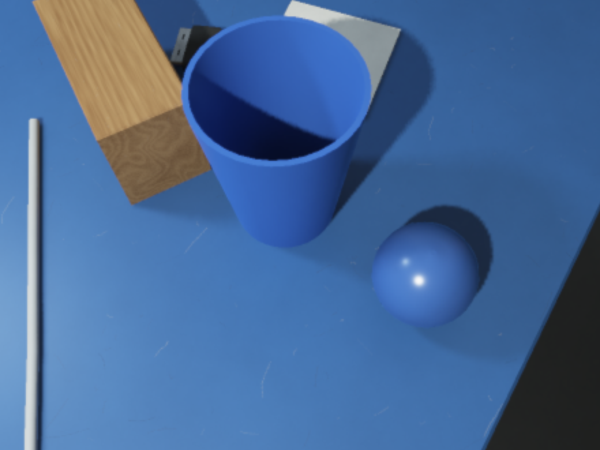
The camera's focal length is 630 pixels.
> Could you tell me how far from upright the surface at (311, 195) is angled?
approximately 7 deg
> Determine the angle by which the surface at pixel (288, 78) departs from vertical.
approximately 7 deg
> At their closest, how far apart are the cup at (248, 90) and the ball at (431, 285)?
approximately 3.5 cm
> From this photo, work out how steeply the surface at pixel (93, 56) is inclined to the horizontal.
approximately 0 deg
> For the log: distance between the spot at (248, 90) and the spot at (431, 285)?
approximately 14.3 cm
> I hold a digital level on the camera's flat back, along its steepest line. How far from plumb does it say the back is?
approximately 63 deg
